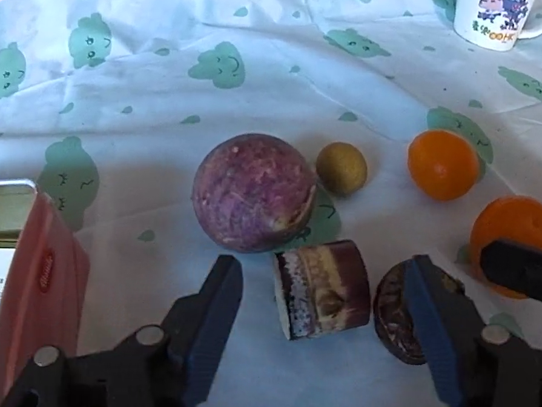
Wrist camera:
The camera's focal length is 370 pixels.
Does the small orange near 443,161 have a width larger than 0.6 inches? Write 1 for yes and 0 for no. 1
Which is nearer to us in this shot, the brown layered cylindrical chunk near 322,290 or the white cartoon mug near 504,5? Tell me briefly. That would be the brown layered cylindrical chunk.
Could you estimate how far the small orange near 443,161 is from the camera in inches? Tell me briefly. 7 inches from the camera.
